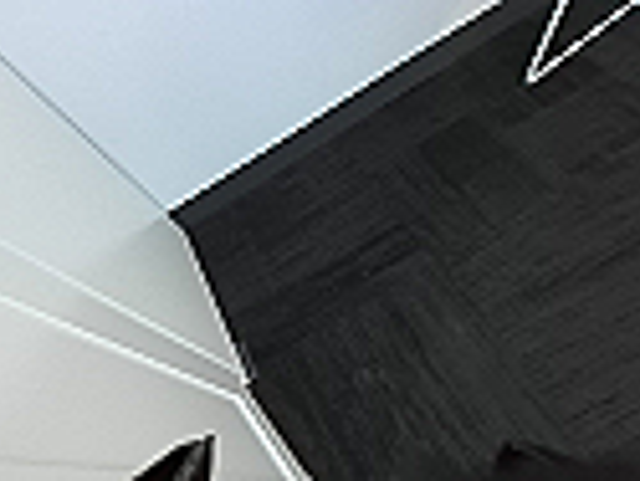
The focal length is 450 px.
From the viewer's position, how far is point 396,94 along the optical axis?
1.369 m

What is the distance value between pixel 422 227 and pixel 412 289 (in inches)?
6.53

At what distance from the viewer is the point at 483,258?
1073mm

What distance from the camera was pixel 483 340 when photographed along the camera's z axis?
99.1 centimetres

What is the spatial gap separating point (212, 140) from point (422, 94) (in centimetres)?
62.8

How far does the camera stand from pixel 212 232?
1.323 metres

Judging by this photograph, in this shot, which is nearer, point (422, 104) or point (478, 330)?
point (478, 330)

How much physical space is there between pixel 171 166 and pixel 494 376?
3.087ft

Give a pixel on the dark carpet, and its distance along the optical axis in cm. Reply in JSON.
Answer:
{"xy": [478, 278], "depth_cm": 105.5}

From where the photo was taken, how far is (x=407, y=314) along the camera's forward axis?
1058mm

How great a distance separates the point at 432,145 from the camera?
1255 millimetres

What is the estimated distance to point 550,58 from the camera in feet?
4.217

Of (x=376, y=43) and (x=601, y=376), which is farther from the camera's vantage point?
(x=376, y=43)

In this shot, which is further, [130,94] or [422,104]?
[422,104]

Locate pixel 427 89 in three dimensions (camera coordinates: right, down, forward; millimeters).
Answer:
(314, -445, 1352)

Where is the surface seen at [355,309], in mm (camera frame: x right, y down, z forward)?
(85, 168, 1094)

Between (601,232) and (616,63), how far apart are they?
0.502 metres

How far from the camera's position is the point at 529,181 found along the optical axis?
44.55 inches
